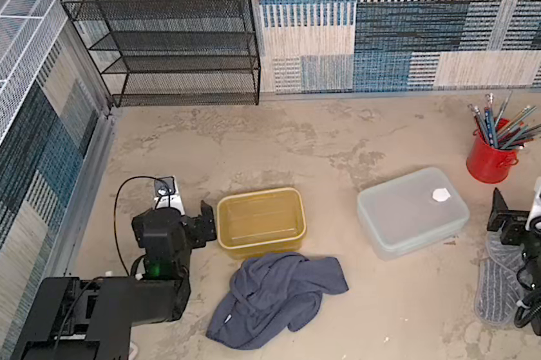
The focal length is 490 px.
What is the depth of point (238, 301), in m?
0.872
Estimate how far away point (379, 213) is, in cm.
94.7
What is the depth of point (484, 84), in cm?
126.5
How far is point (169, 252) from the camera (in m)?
0.727
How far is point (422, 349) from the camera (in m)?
0.845
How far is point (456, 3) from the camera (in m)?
1.079
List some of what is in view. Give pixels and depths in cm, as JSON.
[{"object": "black mesh shelf rack", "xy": [151, 31], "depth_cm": 111.3}, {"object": "dark blue cloth", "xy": [265, 295], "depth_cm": 86.1}]
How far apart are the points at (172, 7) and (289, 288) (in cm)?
65.7
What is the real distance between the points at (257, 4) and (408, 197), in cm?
52.6
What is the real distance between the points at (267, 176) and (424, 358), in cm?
48.6
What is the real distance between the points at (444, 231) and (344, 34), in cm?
50.5
